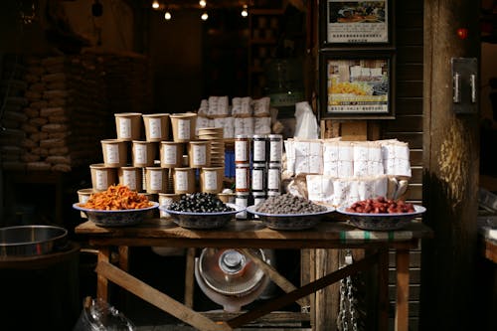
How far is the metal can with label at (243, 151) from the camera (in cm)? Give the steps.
Endpoints: (242, 135), (242, 163)
Actual span: about 20.1 cm
Span in pixels = 163 - 135 = 28 px
Focal length: about 610 px
Distance from the camera = focal length * actual span / span in pixels = 610 * 20.1 / 28 = 437.9 cm
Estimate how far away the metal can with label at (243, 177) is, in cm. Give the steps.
Endpoints: (242, 163), (242, 191)
Actual span: about 21.0 cm
Span in pixels = 191 - 163 = 28 px
Distance from the camera = focal length * actual span / span in pixels = 610 * 21.0 / 28 = 457.5 cm
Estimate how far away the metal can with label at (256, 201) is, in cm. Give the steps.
Endpoints: (253, 191), (255, 217)
Actual span: about 19.0 cm
Span in pixels = sqrt((255 - 253)^2 + (217 - 191)^2) = 26 px
Distance from the camera = focal length * actual span / span in pixels = 610 * 19.0 / 26 = 445.8 cm
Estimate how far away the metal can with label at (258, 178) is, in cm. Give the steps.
Endpoints: (258, 163), (258, 191)
Actual span: about 20.6 cm
Span in pixels = 191 - 163 = 28 px
Distance from the camera = focal length * actual span / span in pixels = 610 * 20.6 / 28 = 448.8 cm
